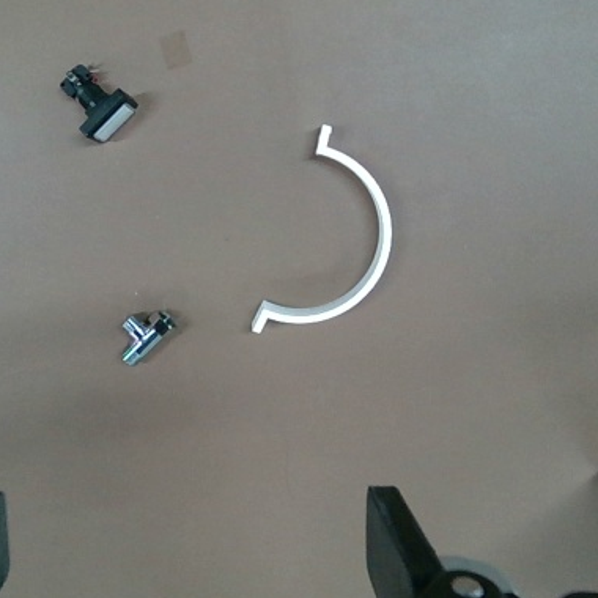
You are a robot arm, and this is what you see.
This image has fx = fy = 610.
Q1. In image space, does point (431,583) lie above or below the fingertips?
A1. below

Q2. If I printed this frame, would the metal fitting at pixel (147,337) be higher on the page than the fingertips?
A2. yes

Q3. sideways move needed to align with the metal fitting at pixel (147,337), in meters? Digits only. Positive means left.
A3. 0.065

